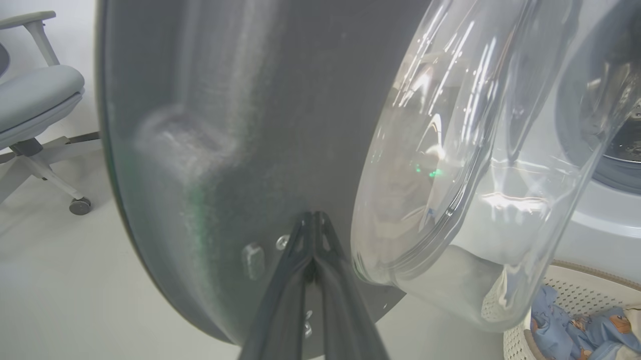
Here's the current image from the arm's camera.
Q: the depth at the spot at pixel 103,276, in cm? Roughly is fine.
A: about 65 cm
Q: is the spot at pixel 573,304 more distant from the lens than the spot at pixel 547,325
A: yes
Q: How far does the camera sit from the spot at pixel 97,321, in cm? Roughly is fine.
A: about 56 cm
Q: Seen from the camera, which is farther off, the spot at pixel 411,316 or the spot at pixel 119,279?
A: the spot at pixel 119,279
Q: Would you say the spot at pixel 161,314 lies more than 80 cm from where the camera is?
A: no
